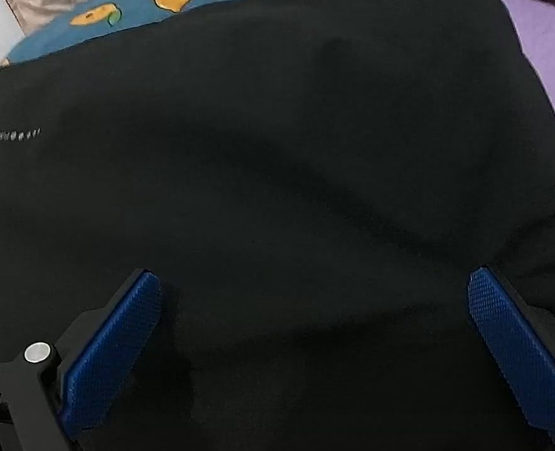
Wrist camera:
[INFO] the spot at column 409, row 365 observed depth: 4.2 in.
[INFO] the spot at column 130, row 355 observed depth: 3.8 in.
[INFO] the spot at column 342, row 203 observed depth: 5.0 in.
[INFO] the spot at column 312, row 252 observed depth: 4.8 in.
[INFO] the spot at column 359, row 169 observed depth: 5.0 in.
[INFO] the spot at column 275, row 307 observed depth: 4.6 in.
